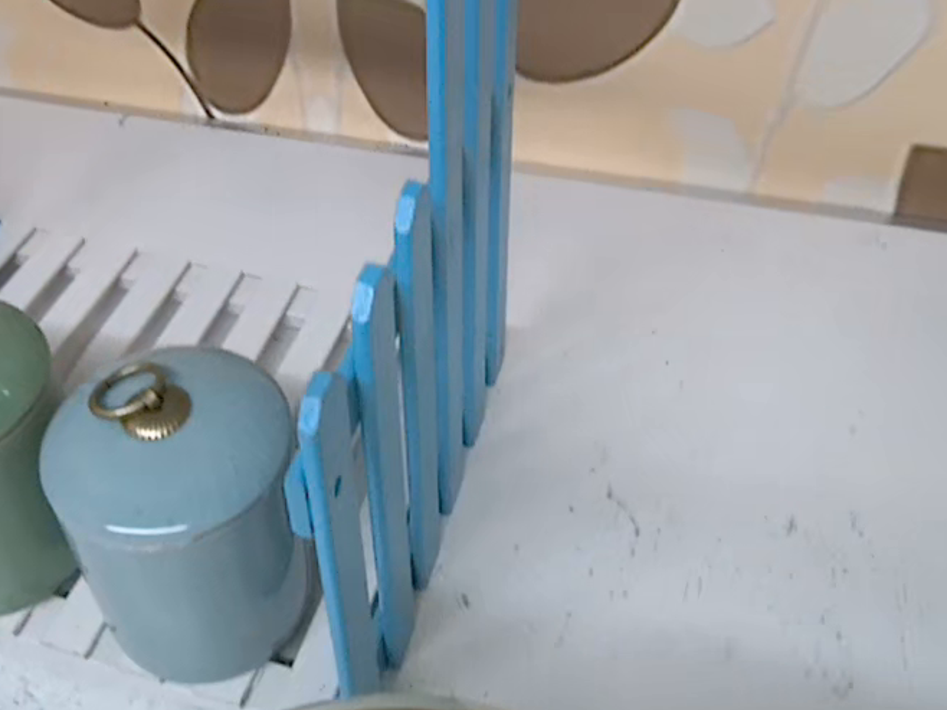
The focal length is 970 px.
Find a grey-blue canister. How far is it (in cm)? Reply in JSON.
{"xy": [167, 448], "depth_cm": 29.7}
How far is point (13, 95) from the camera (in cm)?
67.3
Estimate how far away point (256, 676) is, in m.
0.359
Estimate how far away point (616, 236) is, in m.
0.535
